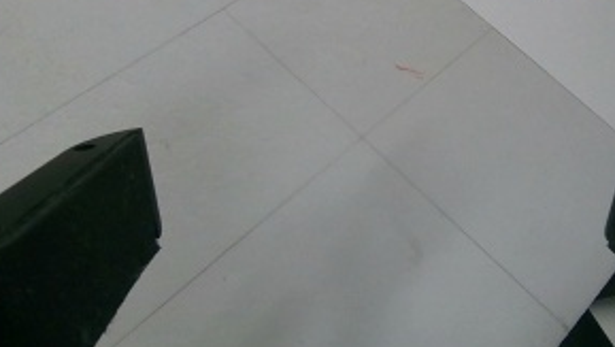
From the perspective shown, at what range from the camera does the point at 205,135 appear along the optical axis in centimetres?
19.0

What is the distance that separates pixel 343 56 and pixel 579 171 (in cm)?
11.3

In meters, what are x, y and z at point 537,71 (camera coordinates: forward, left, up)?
(0.206, -0.107, 0.047)

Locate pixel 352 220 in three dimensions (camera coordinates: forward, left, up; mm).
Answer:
(174, -17, -18)

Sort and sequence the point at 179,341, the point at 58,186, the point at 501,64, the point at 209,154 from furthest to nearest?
1. the point at 501,64
2. the point at 209,154
3. the point at 179,341
4. the point at 58,186

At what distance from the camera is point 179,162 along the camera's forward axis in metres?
0.184

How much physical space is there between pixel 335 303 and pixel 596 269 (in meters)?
0.102

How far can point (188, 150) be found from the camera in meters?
0.187

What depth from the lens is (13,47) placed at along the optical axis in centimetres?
20.8

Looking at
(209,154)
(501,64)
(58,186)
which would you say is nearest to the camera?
(58,186)

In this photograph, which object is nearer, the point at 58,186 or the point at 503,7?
the point at 58,186

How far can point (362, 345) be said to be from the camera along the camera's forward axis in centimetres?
15.4

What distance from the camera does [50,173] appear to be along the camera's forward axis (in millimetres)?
74

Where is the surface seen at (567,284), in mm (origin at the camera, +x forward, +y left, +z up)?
(163, -98, -42)

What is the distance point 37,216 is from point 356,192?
0.128 m

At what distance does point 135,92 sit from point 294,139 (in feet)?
0.228

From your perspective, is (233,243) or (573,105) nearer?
(233,243)

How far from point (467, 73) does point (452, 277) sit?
95mm

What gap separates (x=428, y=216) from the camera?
0.175 metres

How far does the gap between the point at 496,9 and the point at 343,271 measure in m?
0.152

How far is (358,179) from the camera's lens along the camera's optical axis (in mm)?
182

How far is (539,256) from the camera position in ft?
0.551

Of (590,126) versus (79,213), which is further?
(590,126)
